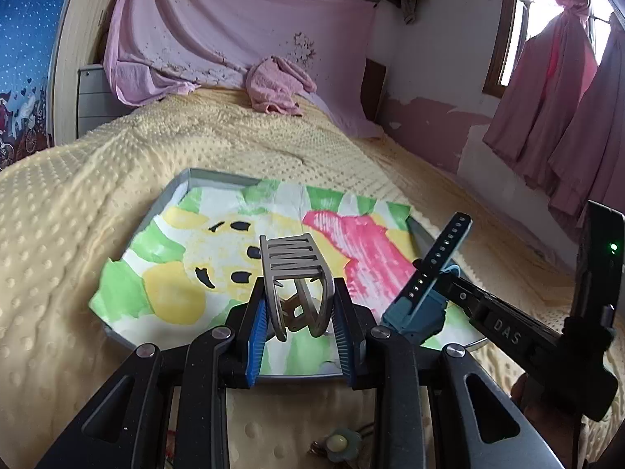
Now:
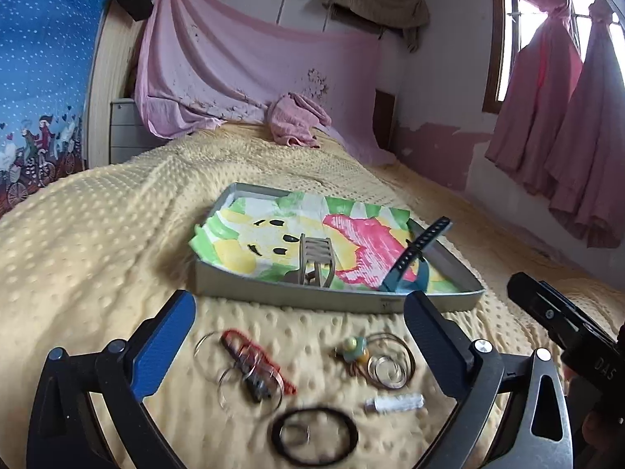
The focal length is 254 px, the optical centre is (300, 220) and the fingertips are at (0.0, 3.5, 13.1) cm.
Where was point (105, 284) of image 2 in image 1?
[13, 349]
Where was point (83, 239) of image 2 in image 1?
out of view
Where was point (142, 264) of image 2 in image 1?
[53, 313]
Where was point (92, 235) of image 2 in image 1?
[5, 264]
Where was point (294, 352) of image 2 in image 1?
[258, 458]
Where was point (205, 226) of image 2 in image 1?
[127, 253]
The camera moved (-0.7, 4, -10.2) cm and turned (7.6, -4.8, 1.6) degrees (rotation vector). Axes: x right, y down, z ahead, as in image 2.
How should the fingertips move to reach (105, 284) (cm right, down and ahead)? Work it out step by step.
Match in image 1: (13, 349)
Lens distortion: too large to triangulate
Depth ≈ 16.5 cm
Right of the camera ≈ -16.7 cm
Down from the camera ≈ 5.4 cm
From the fingertips = (right, down, depth) − fingertips = (-16.7, 5.4, 16.5) − (0.0, 3.5, 13.1) = (-16.7, 1.9, 3.4) cm
Between the fingers? no
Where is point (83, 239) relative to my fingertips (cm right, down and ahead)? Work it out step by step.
Match in image 1: out of view, so can't triangulate
Depth ≈ 19.5 cm
Right of the camera ≈ -22.9 cm
Down from the camera ≈ 2.0 cm
From the fingertips = (right, down, depth) − fingertips = (-22.9, 2.0, 19.5) − (0.0, 3.5, 13.1) = (-22.9, -1.5, 6.4) cm
Between the fingers? no
